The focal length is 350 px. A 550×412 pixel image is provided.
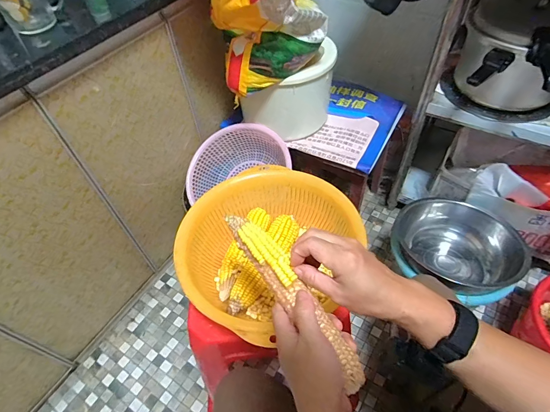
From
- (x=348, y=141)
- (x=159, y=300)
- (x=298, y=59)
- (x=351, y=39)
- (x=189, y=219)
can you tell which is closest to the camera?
(x=189, y=219)

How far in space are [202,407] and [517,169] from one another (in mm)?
1117

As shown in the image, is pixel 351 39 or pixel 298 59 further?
pixel 351 39

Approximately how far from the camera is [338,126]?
107.3cm

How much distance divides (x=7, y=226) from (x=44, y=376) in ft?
1.61

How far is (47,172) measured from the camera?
2.321 feet

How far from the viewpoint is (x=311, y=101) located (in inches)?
44.07

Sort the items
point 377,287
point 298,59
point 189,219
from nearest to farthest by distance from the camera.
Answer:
point 377,287 < point 189,219 < point 298,59

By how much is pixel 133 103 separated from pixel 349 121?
24.81 inches

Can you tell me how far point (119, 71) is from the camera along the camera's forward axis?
2.469 feet

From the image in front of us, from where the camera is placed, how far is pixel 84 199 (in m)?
0.81

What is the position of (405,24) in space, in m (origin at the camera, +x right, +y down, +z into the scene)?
(0.471, -0.653, 1.242)

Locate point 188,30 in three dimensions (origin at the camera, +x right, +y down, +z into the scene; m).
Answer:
(-0.216, -0.439, 0.860)

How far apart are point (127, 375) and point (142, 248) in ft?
1.21

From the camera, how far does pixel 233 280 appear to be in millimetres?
598

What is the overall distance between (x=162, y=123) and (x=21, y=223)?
1.322ft

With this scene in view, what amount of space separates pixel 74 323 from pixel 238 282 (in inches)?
24.78

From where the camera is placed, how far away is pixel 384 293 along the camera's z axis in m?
0.34

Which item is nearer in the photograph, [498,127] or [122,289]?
[498,127]

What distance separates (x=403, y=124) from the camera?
51.49 inches

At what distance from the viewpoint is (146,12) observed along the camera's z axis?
28.03 inches

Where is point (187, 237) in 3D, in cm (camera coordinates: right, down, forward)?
(-15.0, 5.4, 58.7)

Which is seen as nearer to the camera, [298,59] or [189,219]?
[189,219]
